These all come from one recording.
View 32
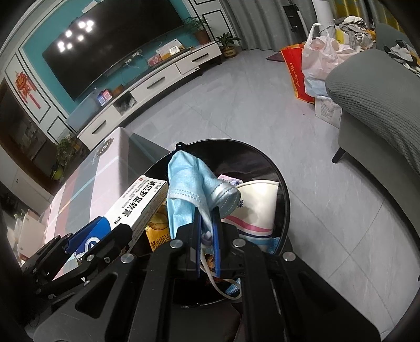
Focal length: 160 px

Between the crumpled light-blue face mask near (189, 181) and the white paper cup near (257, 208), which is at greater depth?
the white paper cup

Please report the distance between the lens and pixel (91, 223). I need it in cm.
13.0 centimeters

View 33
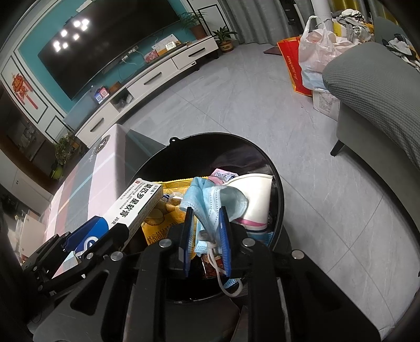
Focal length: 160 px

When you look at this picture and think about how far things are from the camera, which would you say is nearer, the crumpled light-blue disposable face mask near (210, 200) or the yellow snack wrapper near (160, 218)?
the crumpled light-blue disposable face mask

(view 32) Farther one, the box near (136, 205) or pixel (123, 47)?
pixel (123, 47)

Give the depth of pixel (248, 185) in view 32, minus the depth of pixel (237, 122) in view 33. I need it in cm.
-70.1 centimeters

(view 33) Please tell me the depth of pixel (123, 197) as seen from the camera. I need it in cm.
17.1 centimeters

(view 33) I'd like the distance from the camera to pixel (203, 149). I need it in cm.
24.5 centimeters

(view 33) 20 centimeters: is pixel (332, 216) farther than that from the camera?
yes

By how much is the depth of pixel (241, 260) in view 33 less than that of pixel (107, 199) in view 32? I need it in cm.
20.6 centimeters

